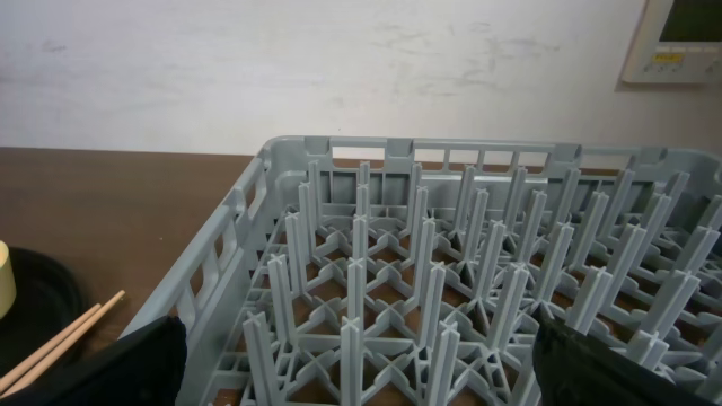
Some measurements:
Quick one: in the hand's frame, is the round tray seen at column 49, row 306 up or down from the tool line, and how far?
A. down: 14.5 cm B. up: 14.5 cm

A.

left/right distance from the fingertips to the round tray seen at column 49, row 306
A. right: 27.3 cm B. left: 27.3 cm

B.

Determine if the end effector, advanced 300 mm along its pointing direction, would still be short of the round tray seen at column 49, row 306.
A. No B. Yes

A.

